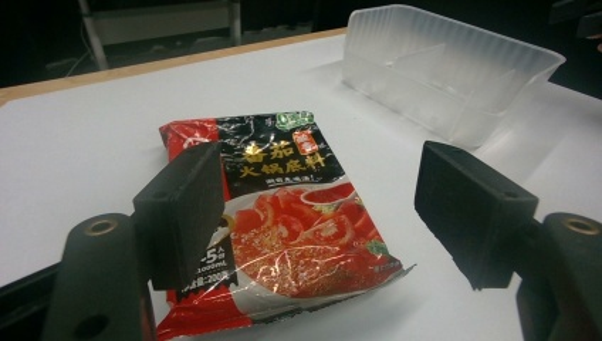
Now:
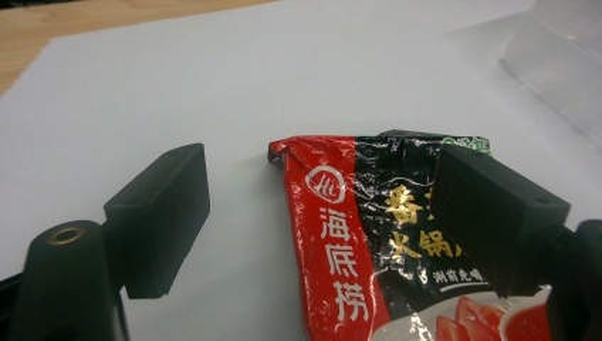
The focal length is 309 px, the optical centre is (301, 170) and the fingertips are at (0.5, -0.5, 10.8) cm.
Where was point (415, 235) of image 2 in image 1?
[259, 166]
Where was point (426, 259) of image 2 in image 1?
[263, 175]
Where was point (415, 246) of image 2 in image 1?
[257, 171]
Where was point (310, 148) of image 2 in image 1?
[185, 127]
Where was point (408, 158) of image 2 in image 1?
[255, 128]
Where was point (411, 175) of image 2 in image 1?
[258, 138]
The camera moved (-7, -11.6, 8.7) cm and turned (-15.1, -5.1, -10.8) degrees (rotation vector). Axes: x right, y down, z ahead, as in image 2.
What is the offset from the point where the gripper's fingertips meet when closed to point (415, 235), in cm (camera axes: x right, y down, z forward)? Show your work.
In image 1: (259, 166)
Lens distortion: small
Without the rotation = (259, 166) rotated by (15.1, 5.1, 10.8) degrees = (295, 78)
Shift in y = 78 - 235 = -157 px
Pixels from centre = 78 - 170 = -92 px
Depth = (focal length * move down - pixels from centre * move ahead) / shift = (309 * (-11.6) - (-92) * 8.7) / (-157) = (-3584.4 - (-800.4)) / (-157) = -2784 / (-157) = 17.7 cm
Right of the camera = (x - centre x) * depth / focal length = (415 - 301) * 17.7 / 309 = 6.5 cm
Down from the camera = (y - centre y) * depth / focal length = (235 - 170) * 17.7 / 309 = 3.7 cm
From the fingertips = (right, down, depth) - fingertips = (6.5, 3.7, 17.7) - (0.5, -0.5, 10.8) = (6.0, 4.2, 6.9) cm
Between the fingers? no
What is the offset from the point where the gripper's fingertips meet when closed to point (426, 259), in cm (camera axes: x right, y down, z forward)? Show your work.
In image 1: (263, 175)
Lens distortion: small
Without the rotation = (263, 175) rotated by (15.1, 5.1, 10.8) degrees = (297, 88)
Shift in y = 88 - 259 = -171 px
Pixels from centre = 88 - 170 = -82 px
Depth = (focal length * move down - pixels from centre * move ahead) / shift = (309 * (-11.6) - (-82) * 8.7) / (-171) = (-3584.4 - (-713.4)) / (-171) = -2871 / (-171) = 16.8 cm
Right of the camera = (x - centre x) * depth / focal length = (426 - 301) * 16.8 / 309 = 6.8 cm
Down from the camera = (y - centre y) * depth / focal length = (259 - 170) * 16.8 / 309 = 4.8 cm
From the fingertips = (right, down, depth) - fingertips = (6.8, 4.8, 16.8) - (0.5, -0.5, 10.8) = (6.3, 5.3, 6.0) cm
Between the fingers? no
